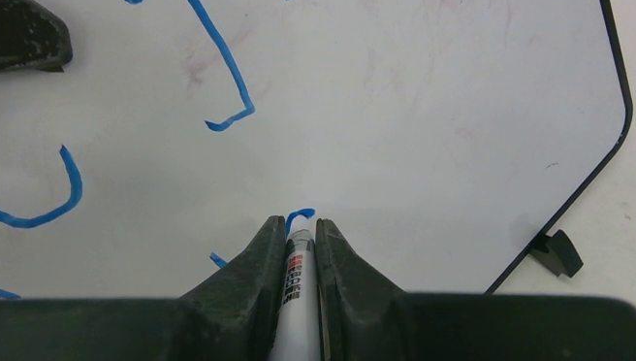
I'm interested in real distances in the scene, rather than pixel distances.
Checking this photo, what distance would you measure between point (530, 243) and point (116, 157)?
0.809 feet

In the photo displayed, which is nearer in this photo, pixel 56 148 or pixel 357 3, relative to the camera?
pixel 56 148

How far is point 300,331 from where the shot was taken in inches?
3.26

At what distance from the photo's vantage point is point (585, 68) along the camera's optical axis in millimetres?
236

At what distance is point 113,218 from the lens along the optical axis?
0.147 m

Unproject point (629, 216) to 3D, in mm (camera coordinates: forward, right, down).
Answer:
(285, 210, 24)

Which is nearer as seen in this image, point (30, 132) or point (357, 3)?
point (30, 132)

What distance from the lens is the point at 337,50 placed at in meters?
0.163

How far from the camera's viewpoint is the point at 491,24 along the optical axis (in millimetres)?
194

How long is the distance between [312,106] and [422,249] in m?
0.105

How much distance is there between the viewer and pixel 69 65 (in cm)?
12.5

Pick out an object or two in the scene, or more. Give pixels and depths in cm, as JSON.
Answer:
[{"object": "white marker", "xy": [293, 331], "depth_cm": 8.3}, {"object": "board", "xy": [443, 88], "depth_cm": 19.4}, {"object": "fresh blue stroke", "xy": [301, 213], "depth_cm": 18.2}]

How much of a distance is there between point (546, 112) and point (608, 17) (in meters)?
0.061

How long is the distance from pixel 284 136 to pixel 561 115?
0.170 metres

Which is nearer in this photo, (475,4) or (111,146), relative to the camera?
(111,146)

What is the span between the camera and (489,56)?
200mm

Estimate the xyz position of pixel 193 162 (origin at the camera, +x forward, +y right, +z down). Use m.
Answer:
(0.153, -0.046, -0.007)

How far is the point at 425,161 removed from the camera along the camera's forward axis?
204mm
